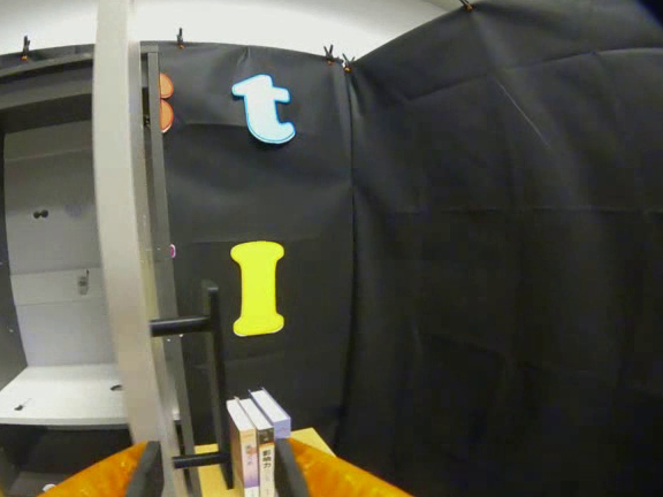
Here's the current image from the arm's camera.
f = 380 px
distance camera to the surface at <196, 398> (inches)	39.0
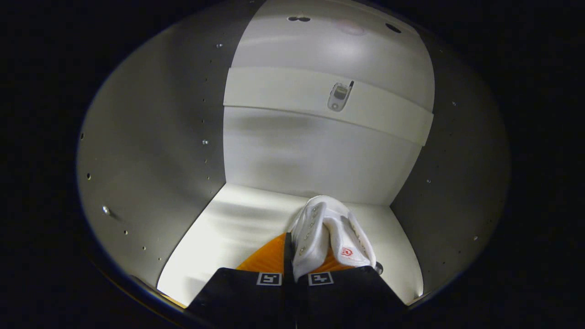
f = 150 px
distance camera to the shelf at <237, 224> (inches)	7.2
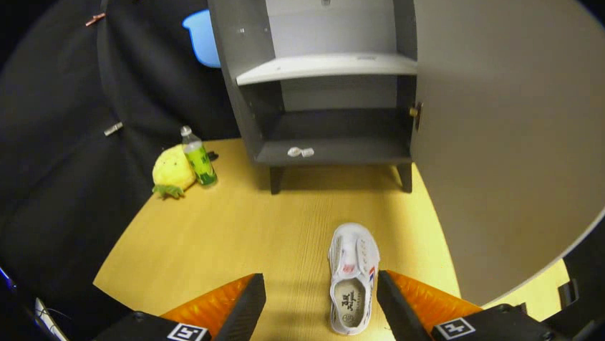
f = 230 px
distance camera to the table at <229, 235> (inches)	18.8
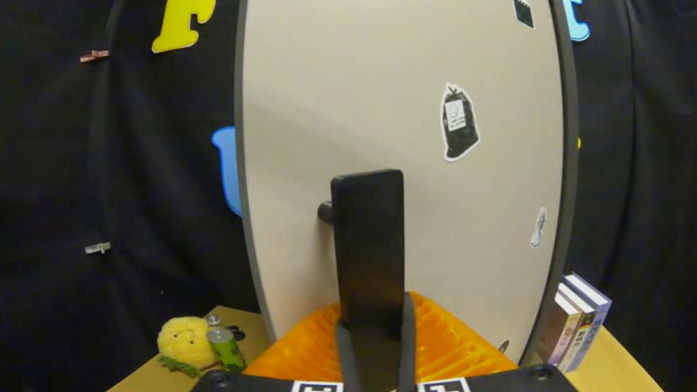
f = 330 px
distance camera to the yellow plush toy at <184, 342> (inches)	23.0
